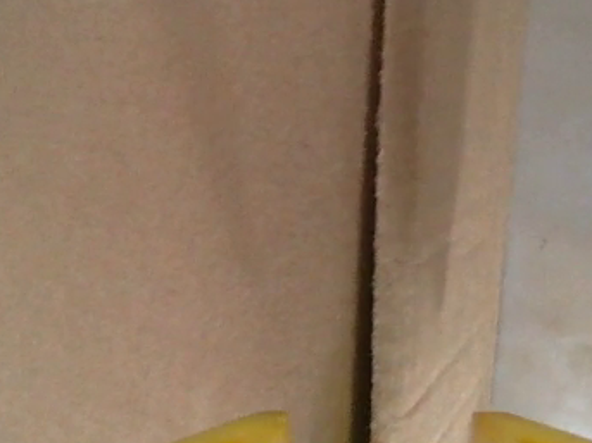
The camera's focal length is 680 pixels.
Distance of the spot at pixel (195, 190) relative to the main panel at (104, 166) in mm?
=> 19
Depth difference? the spot at pixel (558, 336) vs. the spot at pixel (211, 331). (Unit: mm)
=> 21
Is the distance from the camera to the spot at pixel (409, 126) greater than the distance to the spot at pixel (56, 92)?
=> nope
